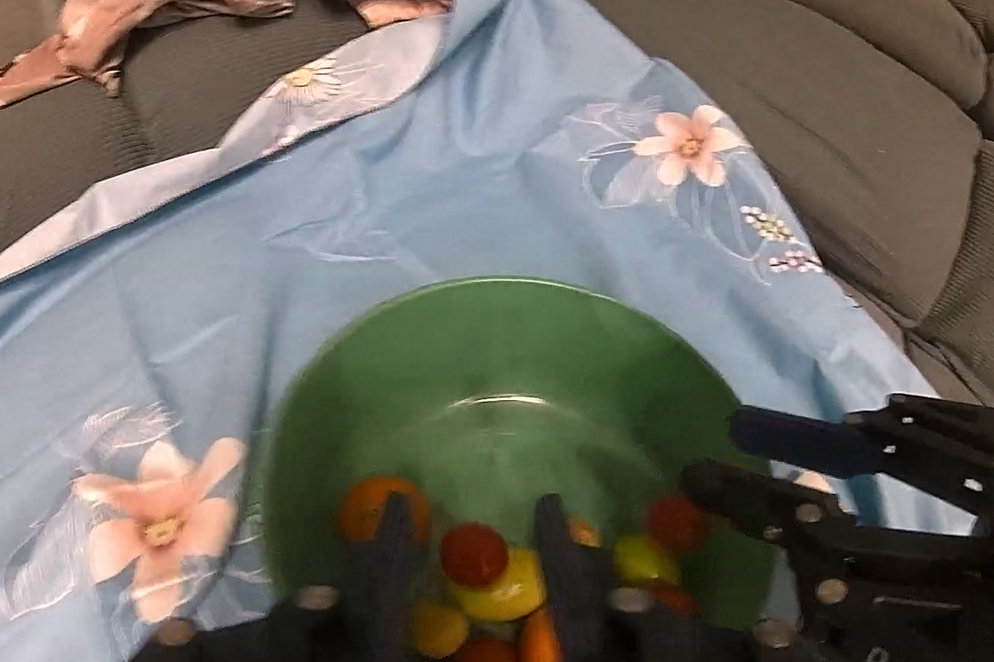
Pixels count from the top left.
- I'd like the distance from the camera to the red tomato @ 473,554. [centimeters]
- About 18.3 centimeters from the camera.
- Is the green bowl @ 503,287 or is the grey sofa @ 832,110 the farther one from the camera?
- The farther one is the grey sofa.
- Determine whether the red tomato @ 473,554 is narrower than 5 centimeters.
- Yes
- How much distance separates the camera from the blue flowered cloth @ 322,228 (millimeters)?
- About 339 millimeters from the camera.
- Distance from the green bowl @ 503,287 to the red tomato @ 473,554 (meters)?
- I'd say 0.123 meters.
